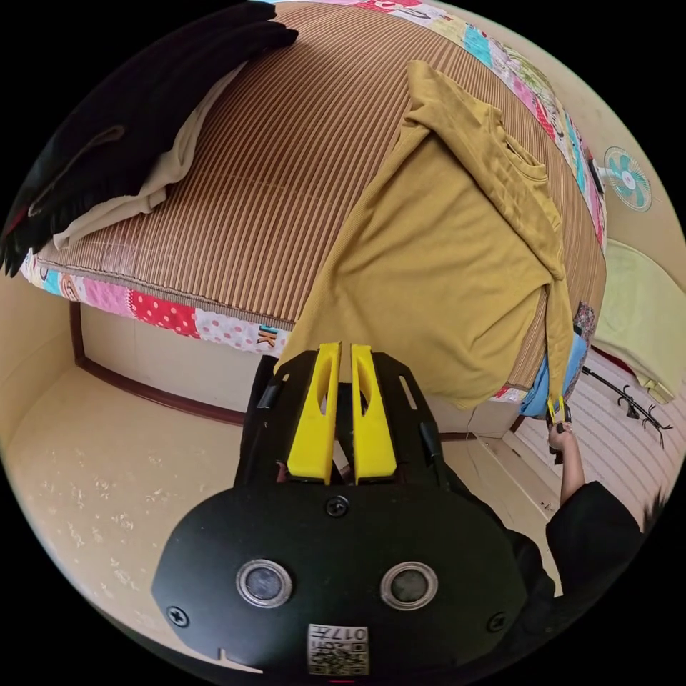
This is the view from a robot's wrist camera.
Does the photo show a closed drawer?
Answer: No.
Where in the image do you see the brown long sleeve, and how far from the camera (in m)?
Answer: (443, 271), 0.325 m
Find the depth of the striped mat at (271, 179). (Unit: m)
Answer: 0.212
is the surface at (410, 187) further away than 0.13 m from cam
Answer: Yes.
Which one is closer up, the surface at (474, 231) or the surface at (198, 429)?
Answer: surface at (474, 231)
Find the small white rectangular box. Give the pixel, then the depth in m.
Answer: Not in this picture.
